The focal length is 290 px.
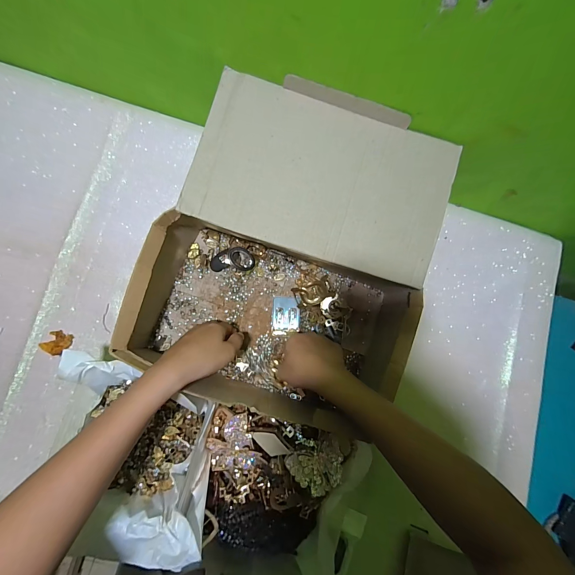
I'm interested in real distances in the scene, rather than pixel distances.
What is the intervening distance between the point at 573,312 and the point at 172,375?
2.707 feet

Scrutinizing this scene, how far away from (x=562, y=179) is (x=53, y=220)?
71.6 cm

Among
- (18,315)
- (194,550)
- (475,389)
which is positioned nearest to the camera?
(194,550)

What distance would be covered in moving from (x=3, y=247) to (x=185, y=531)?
18.06 inches

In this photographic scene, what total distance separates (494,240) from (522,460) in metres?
0.34

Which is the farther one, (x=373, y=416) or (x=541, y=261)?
(x=541, y=261)

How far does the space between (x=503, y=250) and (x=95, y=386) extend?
64.0 centimetres

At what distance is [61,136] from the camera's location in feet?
1.50

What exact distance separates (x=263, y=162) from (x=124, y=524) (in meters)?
0.45

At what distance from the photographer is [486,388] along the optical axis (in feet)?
1.50

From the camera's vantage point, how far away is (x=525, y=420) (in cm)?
44.1

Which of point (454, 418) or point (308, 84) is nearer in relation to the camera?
point (308, 84)

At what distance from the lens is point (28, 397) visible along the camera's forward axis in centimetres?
40.5

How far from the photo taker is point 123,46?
376 millimetres

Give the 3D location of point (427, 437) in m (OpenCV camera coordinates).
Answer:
(0.131, 0.140, 0.270)

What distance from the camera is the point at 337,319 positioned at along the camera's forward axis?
43.8cm

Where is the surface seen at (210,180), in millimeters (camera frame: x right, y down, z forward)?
(-94, -131, 355)

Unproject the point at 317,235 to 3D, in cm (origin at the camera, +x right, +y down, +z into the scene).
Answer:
(3.7, -6.5, 36.0)

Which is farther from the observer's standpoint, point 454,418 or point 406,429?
point 454,418

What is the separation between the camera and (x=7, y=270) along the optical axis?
42.0 cm

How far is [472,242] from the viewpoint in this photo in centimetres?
49.5

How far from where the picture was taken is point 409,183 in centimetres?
36.7

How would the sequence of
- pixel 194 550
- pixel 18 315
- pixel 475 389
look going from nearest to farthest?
pixel 194 550, pixel 18 315, pixel 475 389
